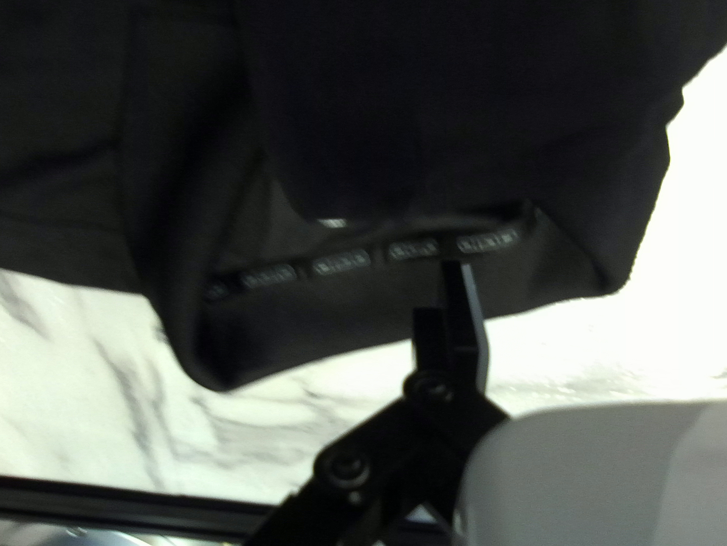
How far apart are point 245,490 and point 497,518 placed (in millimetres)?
273

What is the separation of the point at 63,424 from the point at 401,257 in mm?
210

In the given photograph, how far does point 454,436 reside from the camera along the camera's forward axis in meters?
0.090

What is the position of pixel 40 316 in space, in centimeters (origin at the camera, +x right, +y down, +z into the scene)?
(-14.7, 2.0, 25.7)

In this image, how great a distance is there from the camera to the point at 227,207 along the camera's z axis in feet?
0.668

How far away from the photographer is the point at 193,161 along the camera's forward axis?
0.201m

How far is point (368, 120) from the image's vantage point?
0.182 m

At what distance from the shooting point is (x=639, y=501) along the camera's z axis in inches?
2.42

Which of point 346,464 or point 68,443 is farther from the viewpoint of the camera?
point 68,443

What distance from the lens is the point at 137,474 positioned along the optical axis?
1.014ft

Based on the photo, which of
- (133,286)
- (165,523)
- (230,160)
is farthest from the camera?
(165,523)

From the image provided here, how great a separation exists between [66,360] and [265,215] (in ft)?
0.453

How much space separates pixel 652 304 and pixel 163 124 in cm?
20.0

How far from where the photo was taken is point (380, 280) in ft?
0.697

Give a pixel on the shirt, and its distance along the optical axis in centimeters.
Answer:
[452,142], 18.3 centimeters

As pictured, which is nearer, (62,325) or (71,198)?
(71,198)

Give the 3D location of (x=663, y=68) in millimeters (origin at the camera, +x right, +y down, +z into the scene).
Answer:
(94, -64, 167)

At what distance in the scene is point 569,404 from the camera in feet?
0.816
